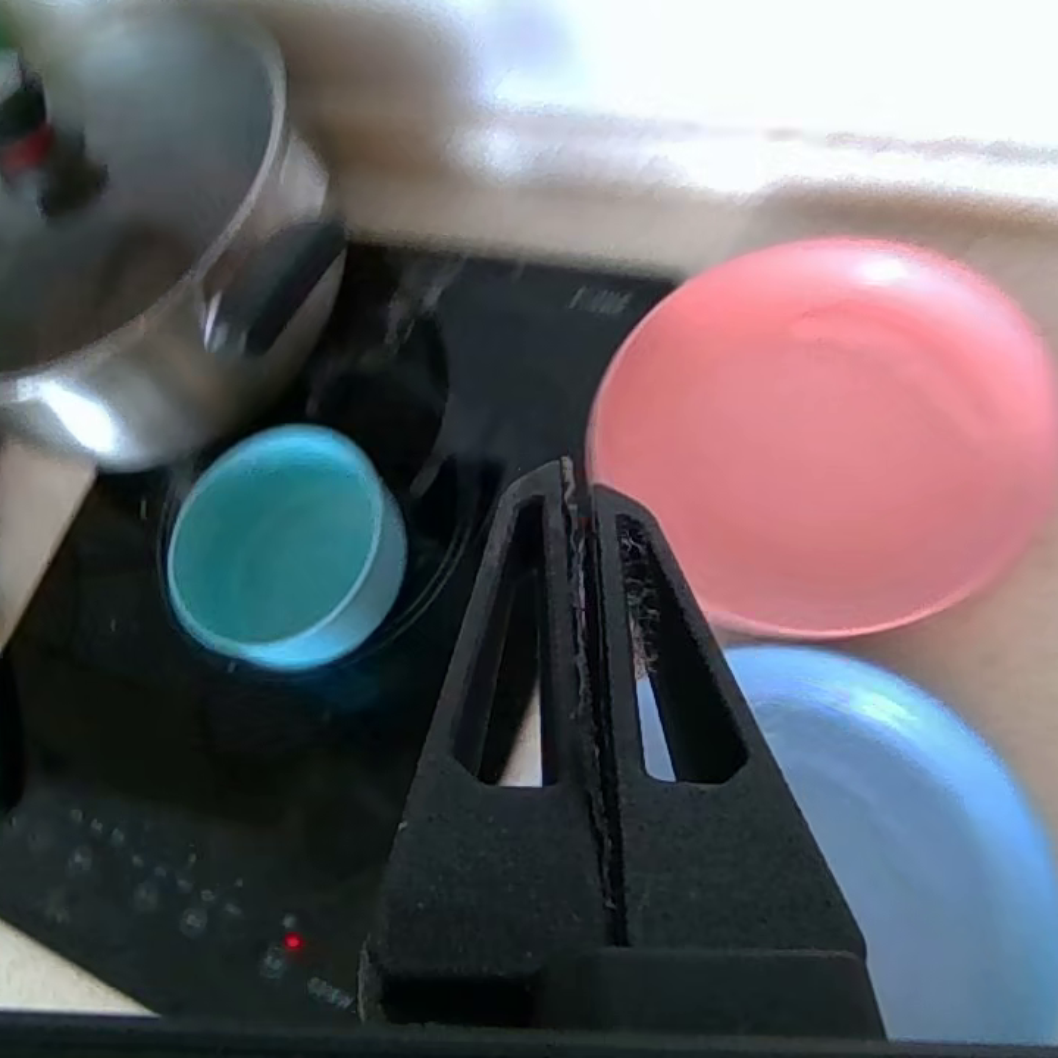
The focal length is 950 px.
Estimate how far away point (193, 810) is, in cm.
46.9
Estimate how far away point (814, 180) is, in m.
0.48
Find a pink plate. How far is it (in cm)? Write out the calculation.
Pixel: (829, 413)
Opposite edges: (705, 272), (970, 592)
Size in the image = sqrt((970 - 705)^2 + (592 - 272)^2) = 415 px
Physical size ≈ 19.5 cm
Distance from the camera = focal length * physical size / size in the image = 950 * 19.5 / 415 = 44.6 cm
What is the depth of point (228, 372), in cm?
46.5
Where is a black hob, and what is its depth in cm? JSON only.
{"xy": [182, 857], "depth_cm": 46.0}
